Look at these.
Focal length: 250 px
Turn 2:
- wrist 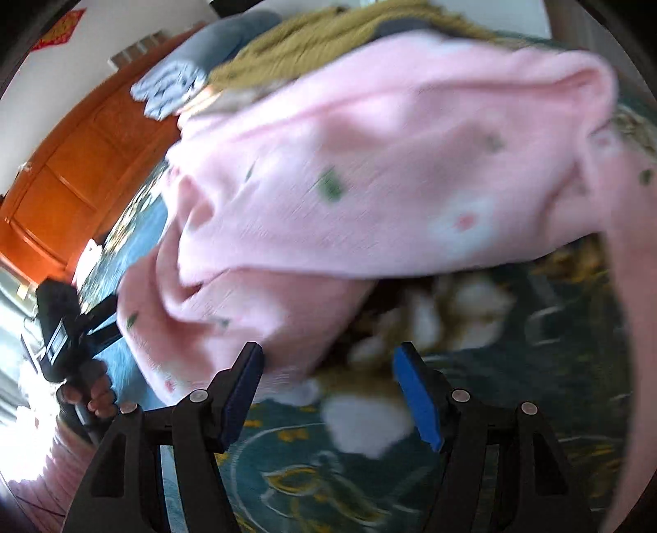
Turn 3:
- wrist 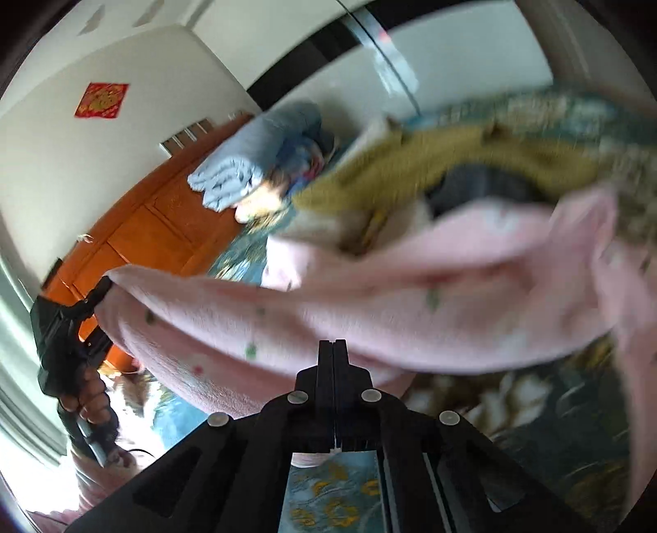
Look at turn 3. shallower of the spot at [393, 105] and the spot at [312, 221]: the spot at [312, 221]
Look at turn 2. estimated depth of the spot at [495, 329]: 11.0 cm
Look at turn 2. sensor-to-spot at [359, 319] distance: 14.9 cm
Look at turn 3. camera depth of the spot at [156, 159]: 113.8 cm
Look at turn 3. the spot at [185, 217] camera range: 113.0 cm
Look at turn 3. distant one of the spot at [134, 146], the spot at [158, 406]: the spot at [134, 146]
